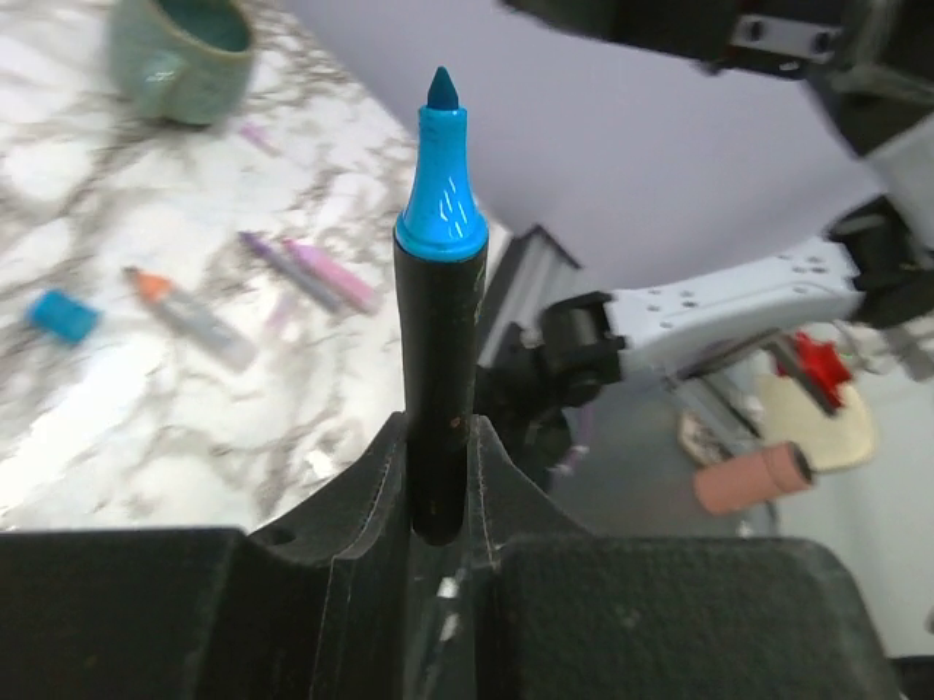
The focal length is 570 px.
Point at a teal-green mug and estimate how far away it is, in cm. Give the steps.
Position in the image: (180, 54)
Edges: (110, 62), (253, 62)
Apparent size = 253 - 110 = 143 px
Real size ≈ 10.5 cm
Depth = focal length * real size / apparent size = 570 * 10.5 / 143 = 41.9 cm
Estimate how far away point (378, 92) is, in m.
0.742
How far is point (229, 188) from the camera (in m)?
0.489
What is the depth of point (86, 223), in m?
0.392
